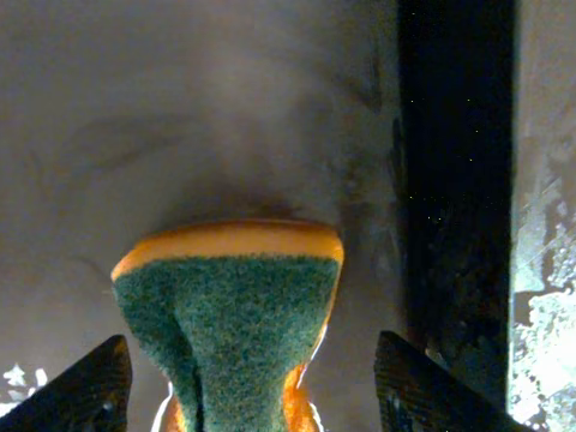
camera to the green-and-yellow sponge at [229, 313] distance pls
9.6 cm.

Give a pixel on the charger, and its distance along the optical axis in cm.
Not in view.

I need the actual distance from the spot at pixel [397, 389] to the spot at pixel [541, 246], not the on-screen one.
6.2 cm.

